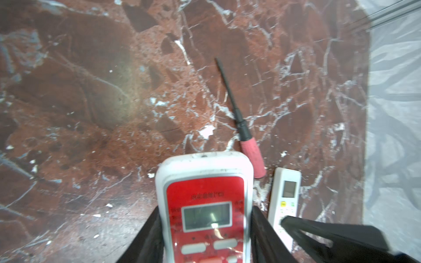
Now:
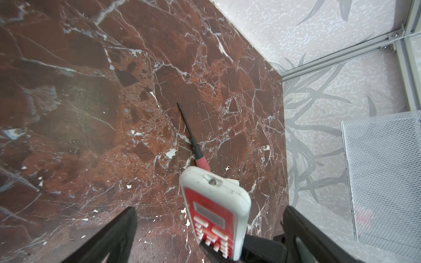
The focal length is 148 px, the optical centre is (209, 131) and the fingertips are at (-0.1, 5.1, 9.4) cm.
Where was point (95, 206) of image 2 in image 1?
[108, 199]
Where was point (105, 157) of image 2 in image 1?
[117, 136]
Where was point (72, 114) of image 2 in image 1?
[66, 72]
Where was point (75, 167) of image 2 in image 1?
[77, 149]
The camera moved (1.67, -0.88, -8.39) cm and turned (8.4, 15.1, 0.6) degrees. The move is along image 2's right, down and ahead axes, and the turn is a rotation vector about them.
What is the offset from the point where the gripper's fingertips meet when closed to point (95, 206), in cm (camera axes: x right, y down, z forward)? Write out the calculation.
Match in image 1: (108, 199)
Lens distortion: small
Without the rotation = (108, 199) rotated by (-8.4, -15.1, -0.6) degrees = (21, 255)
Shift in x = 21 - 95 = -74 px
Pixels from centre = 21 - 209 = -188 px
Depth = (focal length * move right - pixels from centre * move ahead) / shift = (148 * 1.67 - (-188) * (-8.39)) / (-74) = (247.16 - 1577.32) / (-74) = -1330.16 / (-74) = 18.0 cm
Right of the camera: about -14.0 cm
Down from the camera: about 8.6 cm
From the fingertips = (right, down, depth) - fingertips = (-14.0, 8.6, 18.0) - (-0.1, 5.1, 9.4) = (-13.9, 3.5, 8.6) cm
Between the fingers? no
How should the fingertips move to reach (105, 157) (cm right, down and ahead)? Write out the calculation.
Match in image 1: (117, 136)
Lens distortion: small
Without the rotation = (117, 136) rotated by (-8.4, -15.1, -0.6) degrees = (48, 164)
Shift in x = 48 - 105 = -57 px
Pixels from centre = 48 - 209 = -161 px
Depth = (focal length * move right - pixels from centre * move ahead) / shift = (148 * 1.67 - (-161) * (-8.39)) / (-57) = (247.16 - 1350.79) / (-57) = -1103.63 / (-57) = 19.4 cm
Right of the camera = (x - centre x) * depth / focal length = (105 - 209) * 19.4 / 148 = -13.6 cm
Down from the camera = (y - centre y) * depth / focal length = (157 - 131) * 19.4 / 148 = 3.4 cm
From the fingertips = (right, down, depth) - fingertips = (-13.6, 3.4, 19.4) - (-0.1, 5.1, 9.4) = (-13.5, -1.7, 10.0) cm
Between the fingers? no
